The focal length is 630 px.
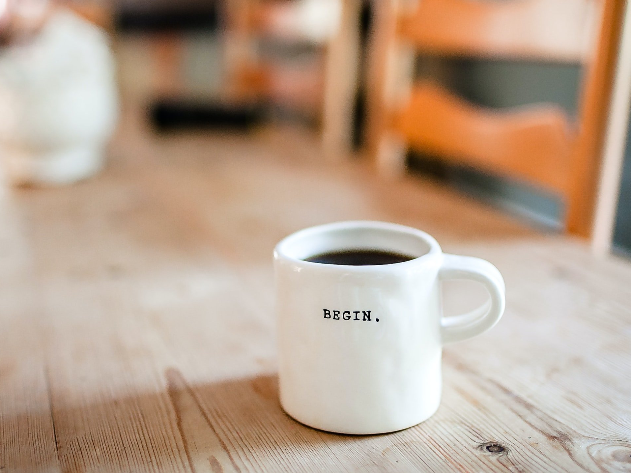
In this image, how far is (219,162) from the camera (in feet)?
4.44

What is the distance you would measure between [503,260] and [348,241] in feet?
1.17

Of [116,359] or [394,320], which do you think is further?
[116,359]

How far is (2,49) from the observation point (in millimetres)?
2515

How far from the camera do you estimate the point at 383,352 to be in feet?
1.26

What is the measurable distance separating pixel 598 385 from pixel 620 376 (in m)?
0.03

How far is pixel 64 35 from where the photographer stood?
1.14 metres

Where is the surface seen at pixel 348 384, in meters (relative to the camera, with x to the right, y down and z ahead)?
(0.02, 0.09, 0.39)

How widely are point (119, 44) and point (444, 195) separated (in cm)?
189

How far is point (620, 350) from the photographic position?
20.5 inches

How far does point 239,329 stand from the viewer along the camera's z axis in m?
0.57

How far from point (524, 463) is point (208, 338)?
0.28 m

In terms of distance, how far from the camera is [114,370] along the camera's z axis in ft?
1.63

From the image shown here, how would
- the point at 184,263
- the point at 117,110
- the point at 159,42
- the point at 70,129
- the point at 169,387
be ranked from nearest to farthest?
the point at 169,387
the point at 184,263
the point at 70,129
the point at 117,110
the point at 159,42

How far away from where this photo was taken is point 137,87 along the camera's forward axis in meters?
2.59

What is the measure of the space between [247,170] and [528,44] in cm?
60

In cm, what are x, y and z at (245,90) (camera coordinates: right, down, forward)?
(-22, -47, 201)

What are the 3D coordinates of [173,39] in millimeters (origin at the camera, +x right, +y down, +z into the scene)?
(-550, -764, 2444)

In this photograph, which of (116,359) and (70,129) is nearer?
(116,359)

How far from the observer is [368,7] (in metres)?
1.36

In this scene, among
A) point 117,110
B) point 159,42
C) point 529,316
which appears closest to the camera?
point 529,316

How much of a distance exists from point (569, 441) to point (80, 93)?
101cm

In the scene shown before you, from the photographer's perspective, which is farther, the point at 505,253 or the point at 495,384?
the point at 505,253
